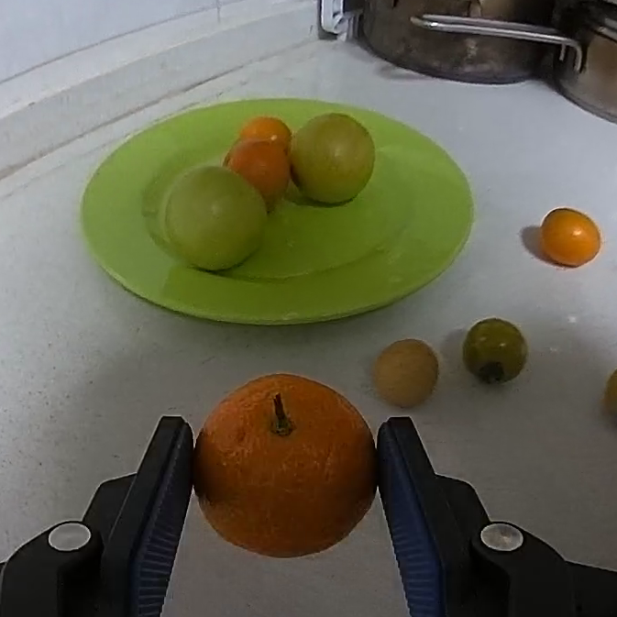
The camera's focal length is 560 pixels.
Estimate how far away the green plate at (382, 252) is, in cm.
30.4
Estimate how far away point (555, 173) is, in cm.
36.3
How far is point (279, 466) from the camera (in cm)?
10.3
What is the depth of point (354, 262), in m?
0.28
